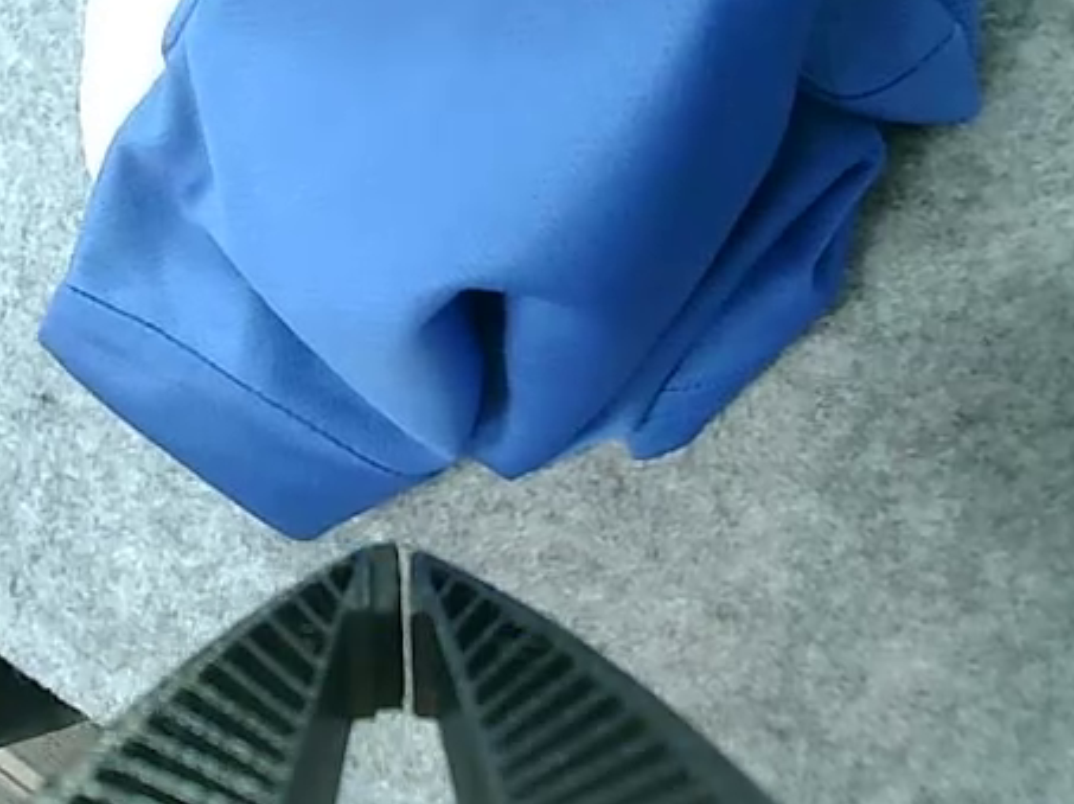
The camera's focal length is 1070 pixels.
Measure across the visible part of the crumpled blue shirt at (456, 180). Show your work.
True size: about 14.9 cm
Opposite edges: (100, 180), (876, 180)
Size in pixels = 876 - 100 = 776 px
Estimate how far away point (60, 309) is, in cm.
21.7
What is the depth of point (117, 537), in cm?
30.1
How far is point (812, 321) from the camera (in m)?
0.21
